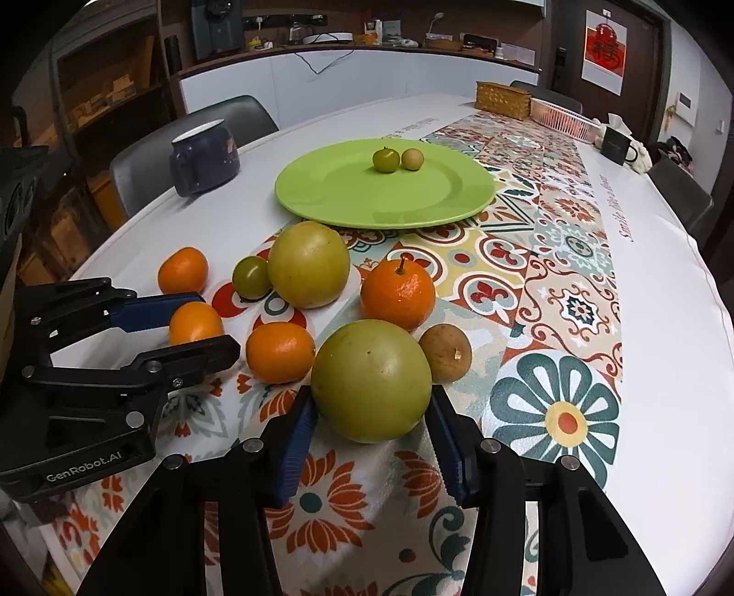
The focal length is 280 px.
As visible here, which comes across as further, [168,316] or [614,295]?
[614,295]

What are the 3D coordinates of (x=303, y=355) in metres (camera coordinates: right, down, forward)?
(-0.032, 0.019, 0.130)

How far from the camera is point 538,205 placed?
0.259 m

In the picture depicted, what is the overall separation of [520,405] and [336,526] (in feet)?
0.356

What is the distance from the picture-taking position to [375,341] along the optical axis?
9.4 centimetres

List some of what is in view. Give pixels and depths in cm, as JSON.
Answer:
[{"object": "brown fruit", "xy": [445, 353], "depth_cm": 12.6}, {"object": "orange", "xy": [195, 323], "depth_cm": 12.1}, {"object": "green plate", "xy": [386, 202], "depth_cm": 24.3}, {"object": "big green round fruit", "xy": [372, 385], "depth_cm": 8.8}]

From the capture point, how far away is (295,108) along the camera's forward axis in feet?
3.143

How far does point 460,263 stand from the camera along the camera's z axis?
19.7 centimetres

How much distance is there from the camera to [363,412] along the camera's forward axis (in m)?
0.089

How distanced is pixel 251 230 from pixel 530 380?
0.817 feet

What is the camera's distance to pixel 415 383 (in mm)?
92

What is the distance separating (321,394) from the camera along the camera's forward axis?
96mm

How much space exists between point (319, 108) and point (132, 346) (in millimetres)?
1350

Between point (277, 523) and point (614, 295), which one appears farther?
point (614, 295)

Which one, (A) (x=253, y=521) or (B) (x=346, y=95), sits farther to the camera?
(B) (x=346, y=95)

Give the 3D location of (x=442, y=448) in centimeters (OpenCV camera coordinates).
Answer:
(2.4, 4.4, 8.5)

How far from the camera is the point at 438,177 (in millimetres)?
276

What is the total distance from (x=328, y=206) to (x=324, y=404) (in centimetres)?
18.6
